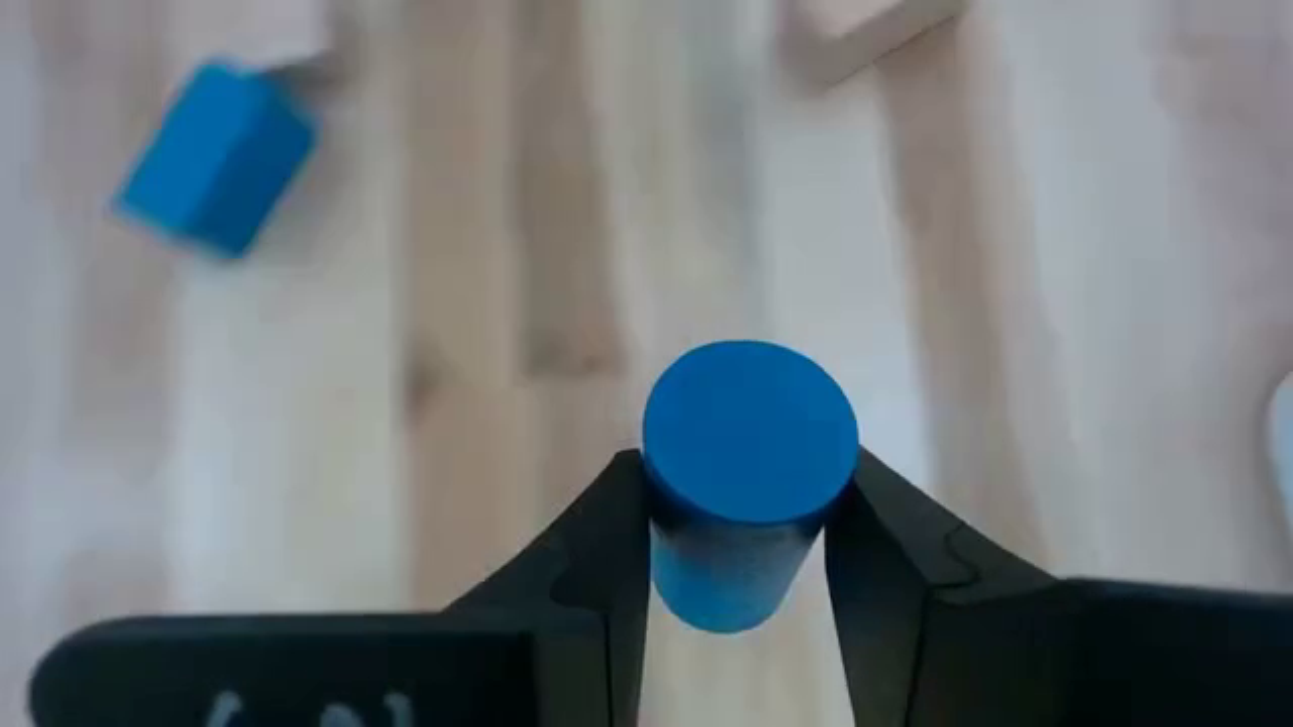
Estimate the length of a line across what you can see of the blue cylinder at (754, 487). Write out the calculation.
Actual span ≈ 2.4 cm
Edge pixels: (653, 487), (845, 487)
Span in pixels = 845 - 653 = 192 px
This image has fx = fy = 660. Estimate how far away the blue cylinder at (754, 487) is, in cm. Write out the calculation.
Distance from the camera = focal length × actual span / span in pixels = 660 × 2.4 / 192 = 8.2 cm
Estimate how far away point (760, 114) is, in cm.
23.2
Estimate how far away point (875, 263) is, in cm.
21.9
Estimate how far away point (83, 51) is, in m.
0.276
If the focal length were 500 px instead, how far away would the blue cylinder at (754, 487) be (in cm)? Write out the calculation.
Distance from the camera = focal length × actual span / span in pixels = 500 × 2.4 / 192 = 6.2 cm
